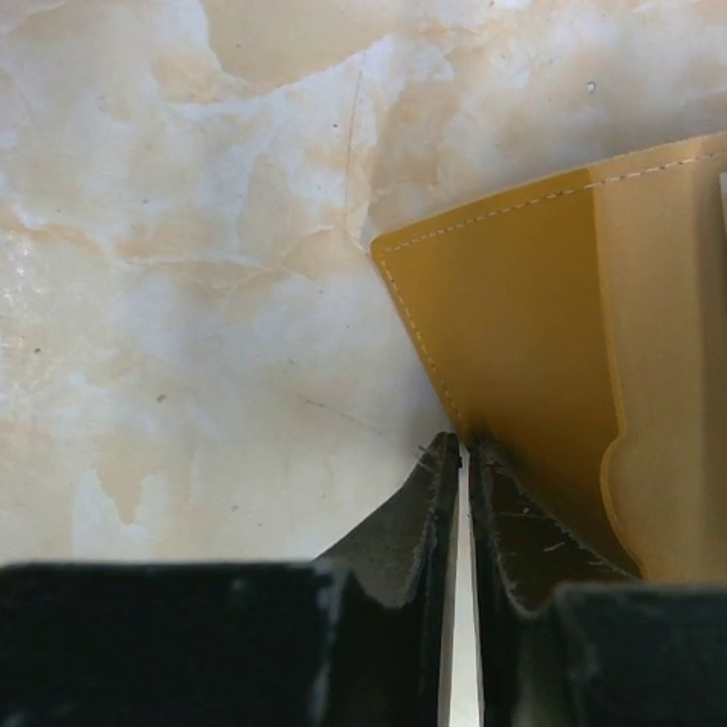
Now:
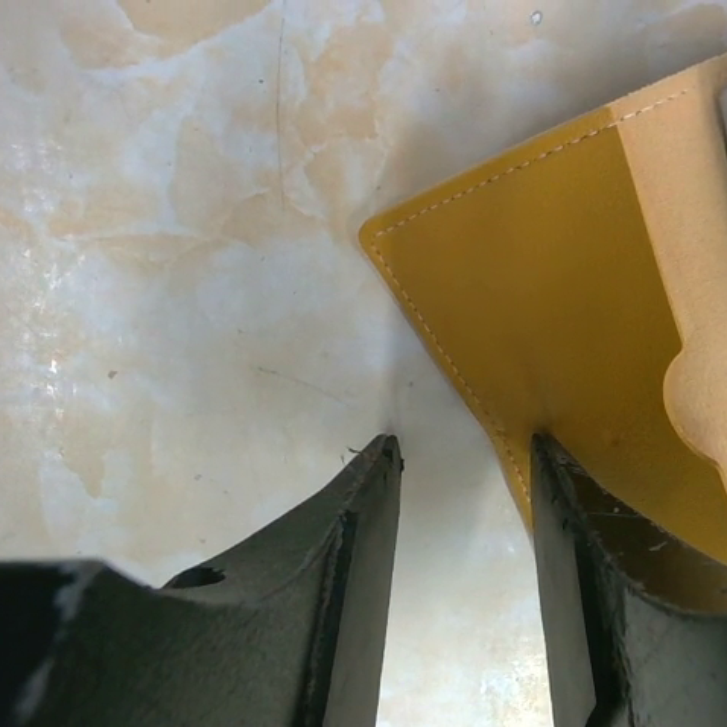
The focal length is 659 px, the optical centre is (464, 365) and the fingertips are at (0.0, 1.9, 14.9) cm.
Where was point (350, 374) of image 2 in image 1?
[393, 411]
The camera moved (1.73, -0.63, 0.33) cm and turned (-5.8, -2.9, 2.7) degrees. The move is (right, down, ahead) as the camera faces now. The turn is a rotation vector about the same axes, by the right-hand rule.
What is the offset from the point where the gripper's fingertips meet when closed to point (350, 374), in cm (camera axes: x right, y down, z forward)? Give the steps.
Match in image 1: (393, 411)
Lens distortion: small
With the camera's turn undone = (393, 411) rotated by (5.8, 2.9, -2.7) degrees = (427, 347)
Disparity in x = 427 − 350 = 77 px
Pixels from centre = 427 − 464 = -37 px
Depth = (focal length × move right − pixels from centre × move ahead) / disparity = (659 × 1.73 − (-37) × 0.33) / 77 = (1140.07 − (-12.21)) / 77 = 1152.28 / 77 = 15.0 cm
Right of the camera = (x − centre x) × depth / focal length = (350 − 464) × 15.0 / 659 = -2.6 cm
Down from the camera = (y − centre y) × depth / focal length = (374 − 365) × 15.0 / 659 = 0.2 cm
From the fingertips = (right, down, depth) − fingertips = (-2.6, 0.2, 15.0) − (0.0, 1.9, 14.9) = (-2.6, -1.7, 0.1) cm
Would closing now pinch that exact spot? maybe
